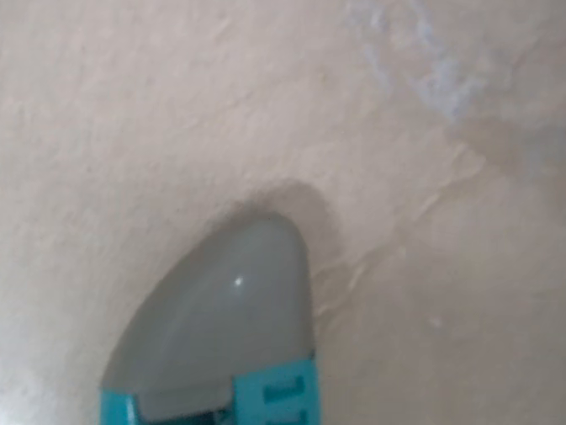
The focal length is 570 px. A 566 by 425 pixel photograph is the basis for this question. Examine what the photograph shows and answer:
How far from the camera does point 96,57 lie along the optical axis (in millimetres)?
87

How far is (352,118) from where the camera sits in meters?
0.094

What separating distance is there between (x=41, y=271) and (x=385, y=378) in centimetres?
6.0

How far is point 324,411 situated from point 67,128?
0.061 meters

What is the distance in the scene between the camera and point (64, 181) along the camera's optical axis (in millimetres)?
87

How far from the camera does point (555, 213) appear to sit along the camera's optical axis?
0.328ft

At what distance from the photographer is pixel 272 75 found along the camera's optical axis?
0.300 ft

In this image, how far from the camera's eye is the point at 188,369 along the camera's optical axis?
0.258 feet

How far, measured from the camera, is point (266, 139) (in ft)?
0.302

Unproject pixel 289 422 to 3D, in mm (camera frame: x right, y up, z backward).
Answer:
(1, -29, -83)

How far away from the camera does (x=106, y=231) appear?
0.292 ft

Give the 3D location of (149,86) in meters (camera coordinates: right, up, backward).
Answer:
(-0.022, 0.019, -0.089)

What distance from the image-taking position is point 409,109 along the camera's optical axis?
0.312 feet

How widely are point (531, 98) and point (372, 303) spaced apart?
0.040 meters

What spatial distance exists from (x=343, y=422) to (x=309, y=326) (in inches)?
0.86

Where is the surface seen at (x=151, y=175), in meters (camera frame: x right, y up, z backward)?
(-0.021, 0.006, -0.089)

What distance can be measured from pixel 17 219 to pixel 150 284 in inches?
0.93

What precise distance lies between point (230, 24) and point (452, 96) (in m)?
0.037
